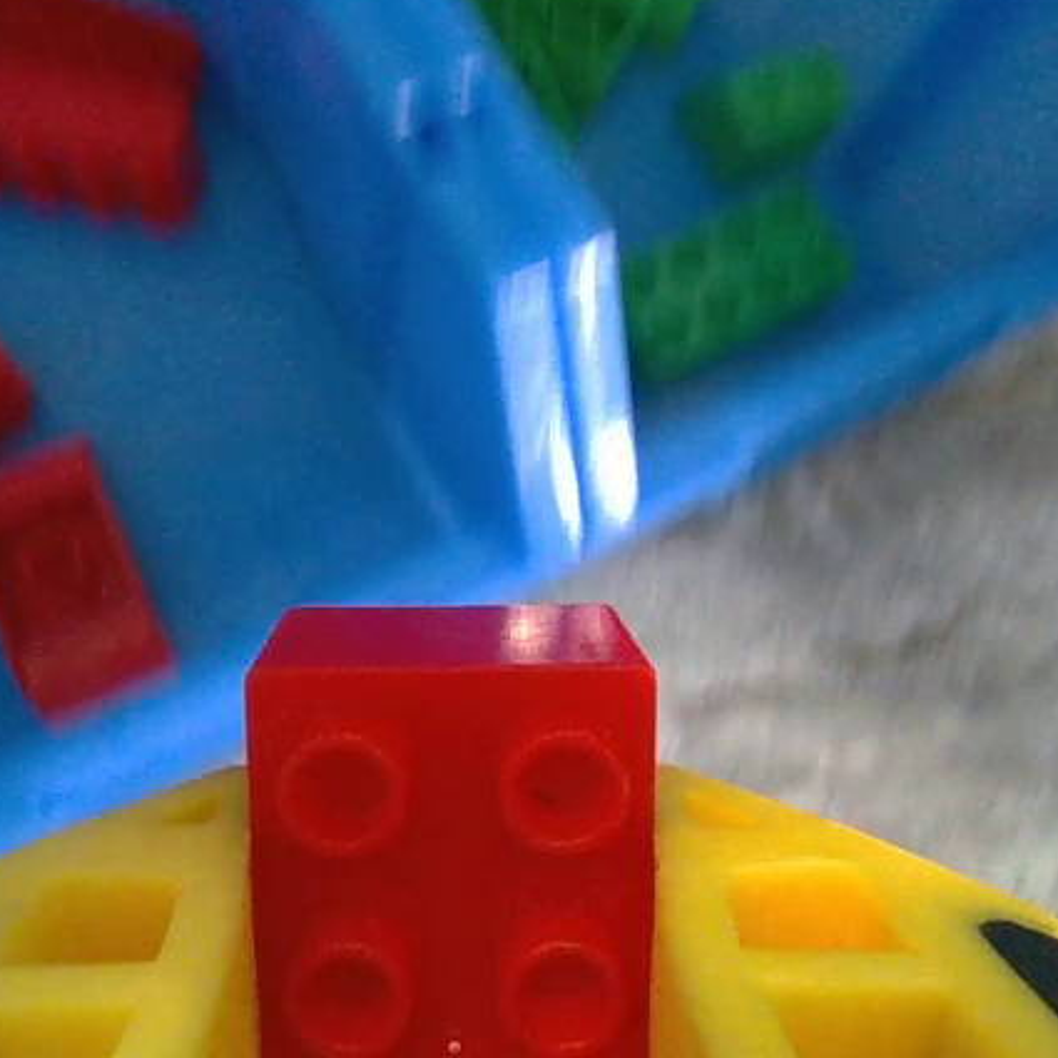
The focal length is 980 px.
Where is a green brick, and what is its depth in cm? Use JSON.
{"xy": [715, 287], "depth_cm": 25.4}
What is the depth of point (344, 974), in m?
0.068
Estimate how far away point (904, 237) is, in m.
0.264
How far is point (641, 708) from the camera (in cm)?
6.7
